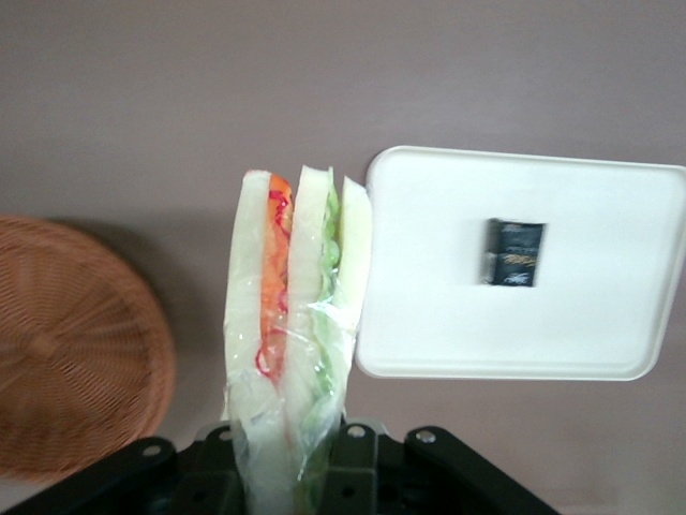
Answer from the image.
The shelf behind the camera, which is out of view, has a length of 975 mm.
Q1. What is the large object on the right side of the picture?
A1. A white rectangular tray

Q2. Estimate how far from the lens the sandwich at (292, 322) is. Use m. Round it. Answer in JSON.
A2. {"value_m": 0.11}

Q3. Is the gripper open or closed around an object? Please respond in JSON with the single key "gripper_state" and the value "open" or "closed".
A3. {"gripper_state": "closed"}

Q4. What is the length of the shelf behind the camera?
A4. The shelf behind the camera is 975 mm long.

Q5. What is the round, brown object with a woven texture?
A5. It is a woven basket.

